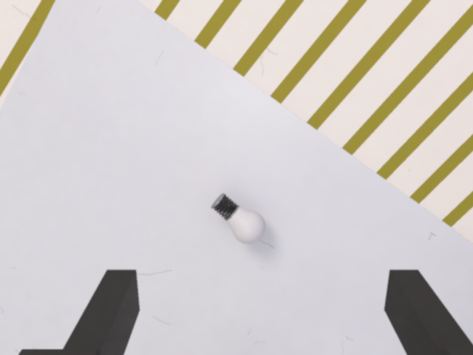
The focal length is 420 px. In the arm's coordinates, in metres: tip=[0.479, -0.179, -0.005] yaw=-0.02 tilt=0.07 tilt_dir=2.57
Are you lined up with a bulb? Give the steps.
Bulb: at (240, 220)
Where the gripper would land: (264, 226)
Gap right in the image ≈ -0.013 m
Gap up in the image ≈ 0.005 m
Image right, in the arm's axes = (cos(yaw), sin(yaw)) = (cos(-0.02), sin(-0.02)) = (1.000, -0.020)
Image up, in the arm's axes = (-sin(yaw), cos(yaw)) = (0.020, 1.000)
Move = gap right × image right + gap up × image up = -0.013 × (1.000, -0.020) + 0.005 × (0.020, 1.000) = (-0.013, 0.005) m
New position = tip + move = (0.479, -0.179) + (-0.013, 0.005) = (0.466, -0.174) m
Length of the move = √((-0.013)² + 0.005²) = 0.014 m
Lined up (within 0.02 m)? 0.014 < 0.02, so yes
